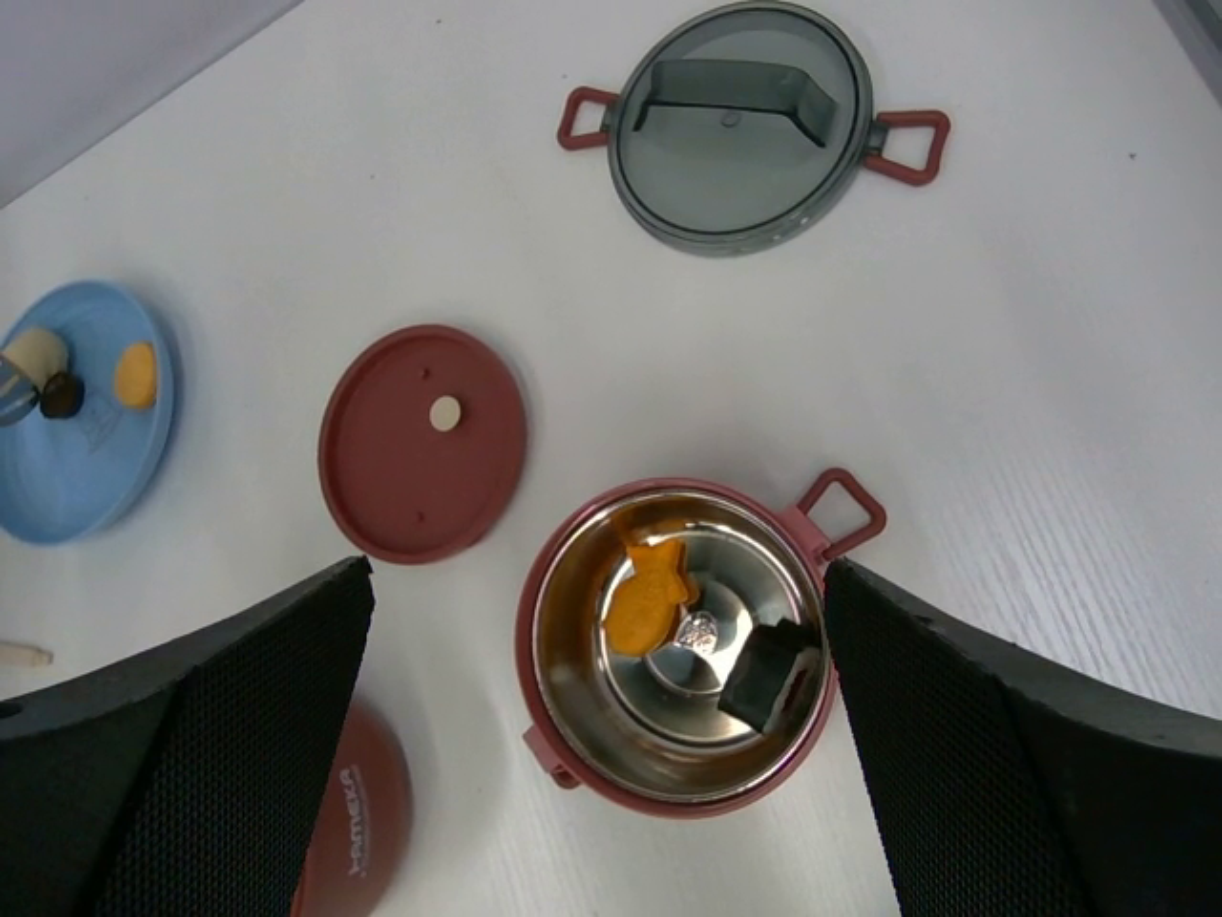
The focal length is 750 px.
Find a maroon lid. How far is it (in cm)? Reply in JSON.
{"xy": [422, 444], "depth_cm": 45.5}
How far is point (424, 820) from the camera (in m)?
0.420
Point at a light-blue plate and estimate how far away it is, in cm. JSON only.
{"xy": [73, 472], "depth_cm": 55.9}
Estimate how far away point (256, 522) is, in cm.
49.6
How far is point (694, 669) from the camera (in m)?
0.372
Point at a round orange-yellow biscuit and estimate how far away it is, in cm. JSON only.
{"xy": [138, 363], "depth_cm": 53.5}
